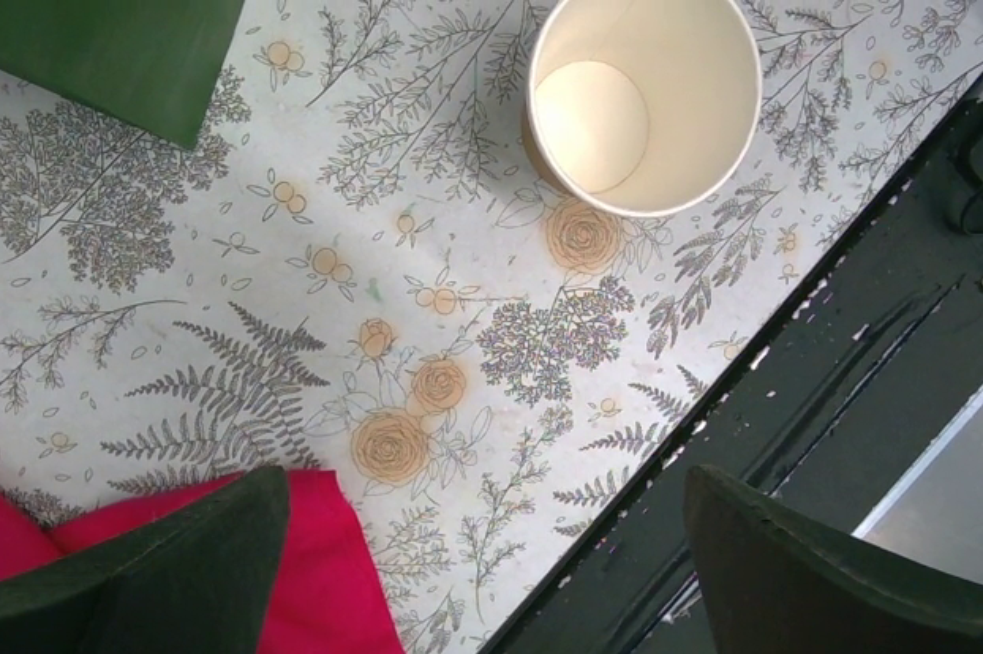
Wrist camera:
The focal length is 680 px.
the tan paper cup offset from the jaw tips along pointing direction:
8.6 inches
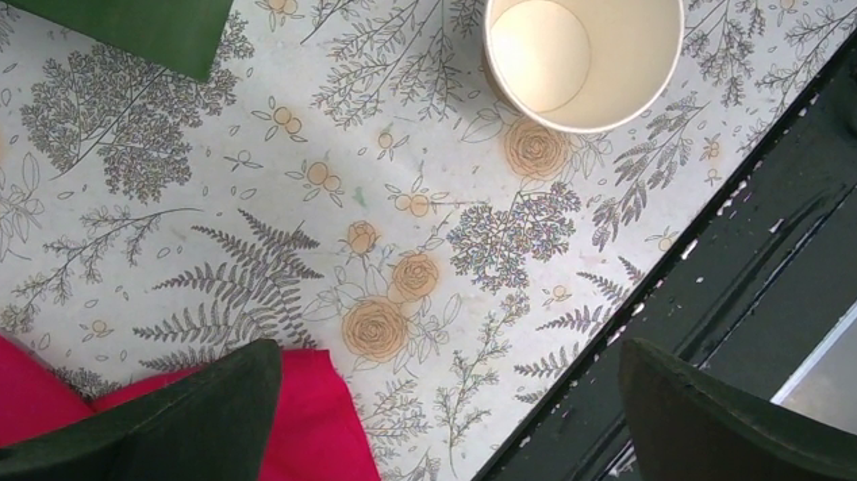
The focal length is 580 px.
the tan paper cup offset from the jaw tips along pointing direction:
9.1 inches
